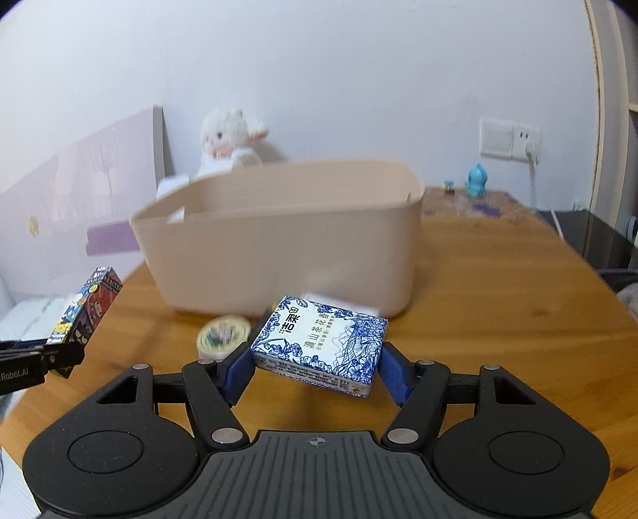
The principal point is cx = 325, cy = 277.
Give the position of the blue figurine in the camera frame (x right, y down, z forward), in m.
(0.344, -0.220, 0.555)

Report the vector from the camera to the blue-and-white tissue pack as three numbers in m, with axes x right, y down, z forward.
(0.001, 0.029, 0.131)

